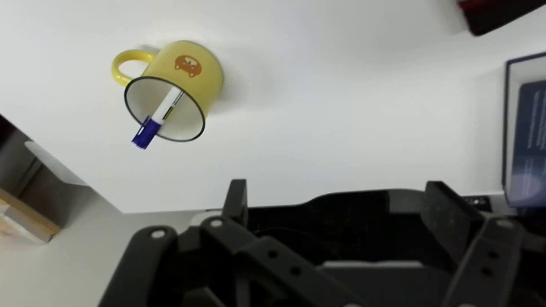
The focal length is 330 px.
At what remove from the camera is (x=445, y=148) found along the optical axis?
0.45m

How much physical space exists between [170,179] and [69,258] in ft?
2.59

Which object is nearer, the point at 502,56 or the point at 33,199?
the point at 502,56

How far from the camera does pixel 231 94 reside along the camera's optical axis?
0.46m

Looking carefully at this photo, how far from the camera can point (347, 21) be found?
34.5cm

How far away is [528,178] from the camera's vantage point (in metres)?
0.41

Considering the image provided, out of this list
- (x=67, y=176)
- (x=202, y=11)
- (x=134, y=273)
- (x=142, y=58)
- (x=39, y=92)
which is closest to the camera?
(x=134, y=273)

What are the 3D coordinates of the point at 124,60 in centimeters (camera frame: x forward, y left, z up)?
(39.0, 17.5, 11.0)

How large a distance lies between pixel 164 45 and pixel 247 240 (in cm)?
37.5

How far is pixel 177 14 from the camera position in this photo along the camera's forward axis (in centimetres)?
37.8

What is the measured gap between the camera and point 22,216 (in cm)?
113.9

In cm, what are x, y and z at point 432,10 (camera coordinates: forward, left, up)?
(32.0, -15.6, 14.1)

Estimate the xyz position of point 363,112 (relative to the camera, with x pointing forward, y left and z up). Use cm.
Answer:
(43.2, -11.9, 5.5)

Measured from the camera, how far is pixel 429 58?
1.173 feet

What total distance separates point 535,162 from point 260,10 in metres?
0.37

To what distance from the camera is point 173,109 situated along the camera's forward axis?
38.8 centimetres

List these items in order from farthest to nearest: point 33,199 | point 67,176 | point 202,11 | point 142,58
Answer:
point 33,199, point 67,176, point 142,58, point 202,11

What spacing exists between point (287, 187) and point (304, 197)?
3.9 centimetres

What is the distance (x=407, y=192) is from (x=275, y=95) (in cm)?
30.4

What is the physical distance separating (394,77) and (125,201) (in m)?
0.65

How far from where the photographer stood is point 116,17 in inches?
15.64

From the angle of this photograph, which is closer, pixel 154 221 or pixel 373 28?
pixel 373 28
